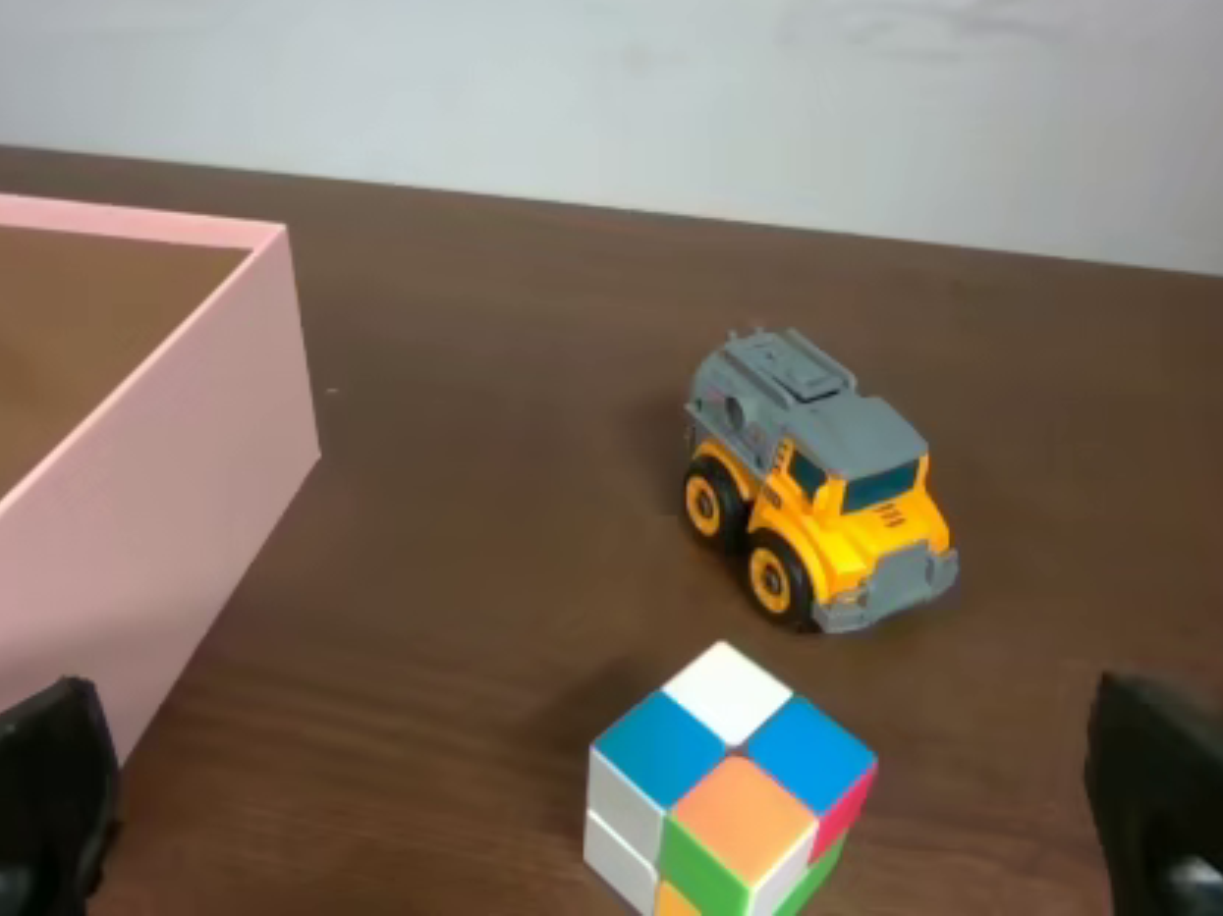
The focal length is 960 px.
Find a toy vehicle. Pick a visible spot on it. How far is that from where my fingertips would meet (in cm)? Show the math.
Where the fingertips would meet: at (572, 733), depth ≈ 9.5 cm
Toy vehicle: at (808, 460), depth ≈ 30.6 cm
Forward = object depth − fingertip depth = 30.6 − 9.5 = 21.1 cm
Right of the fingertips ≈ 7.5 cm
Down from the fingertips ≈ -1.0 cm
Total distance = √(forward² + right² + down²) = √(21.1² + 7.5² + (-1.0)²) = 22.4 cm
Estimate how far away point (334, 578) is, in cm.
33.9
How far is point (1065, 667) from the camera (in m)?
0.32
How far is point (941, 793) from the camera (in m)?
0.28
